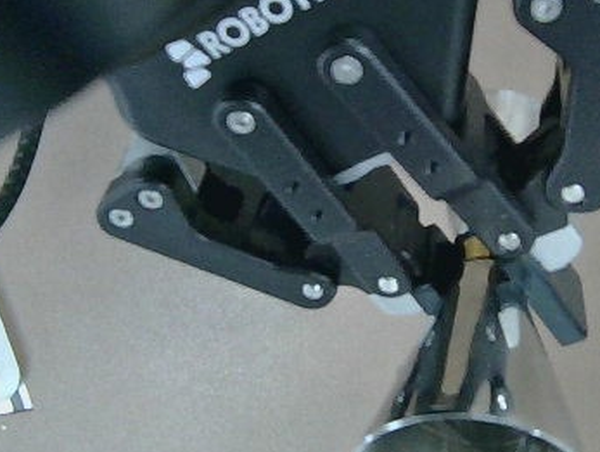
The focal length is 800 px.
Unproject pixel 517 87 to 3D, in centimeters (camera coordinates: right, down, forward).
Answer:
(7.8, -5.0, 27.9)

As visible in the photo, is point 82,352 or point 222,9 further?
point 82,352

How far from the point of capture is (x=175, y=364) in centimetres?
36.9

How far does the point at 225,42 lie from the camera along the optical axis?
151 mm

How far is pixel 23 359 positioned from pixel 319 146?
0.928ft

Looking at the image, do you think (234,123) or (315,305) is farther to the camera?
(315,305)

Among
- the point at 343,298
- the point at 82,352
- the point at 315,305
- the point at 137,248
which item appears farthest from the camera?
the point at 82,352

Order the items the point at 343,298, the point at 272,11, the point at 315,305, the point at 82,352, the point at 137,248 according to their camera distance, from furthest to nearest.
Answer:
the point at 82,352, the point at 137,248, the point at 343,298, the point at 315,305, the point at 272,11

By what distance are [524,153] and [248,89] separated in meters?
0.064

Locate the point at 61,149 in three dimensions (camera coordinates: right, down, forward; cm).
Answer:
(-10.3, -3.3, 36.1)

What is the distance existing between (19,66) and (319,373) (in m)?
0.293

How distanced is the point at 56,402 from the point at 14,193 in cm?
20.9

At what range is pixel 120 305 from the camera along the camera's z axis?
14.63 inches

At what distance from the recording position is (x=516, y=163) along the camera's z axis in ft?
0.569

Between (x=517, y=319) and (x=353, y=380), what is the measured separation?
0.561 feet

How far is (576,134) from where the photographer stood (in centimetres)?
14.9

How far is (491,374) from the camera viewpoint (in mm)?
154

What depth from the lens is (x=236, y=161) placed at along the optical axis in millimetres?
173

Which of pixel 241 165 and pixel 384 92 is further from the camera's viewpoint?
pixel 241 165

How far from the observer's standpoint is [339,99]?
153 millimetres

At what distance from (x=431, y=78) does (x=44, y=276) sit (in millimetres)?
279

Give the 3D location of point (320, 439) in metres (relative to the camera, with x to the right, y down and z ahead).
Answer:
(0.009, 0.091, 0.350)

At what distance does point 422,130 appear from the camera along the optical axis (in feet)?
0.497
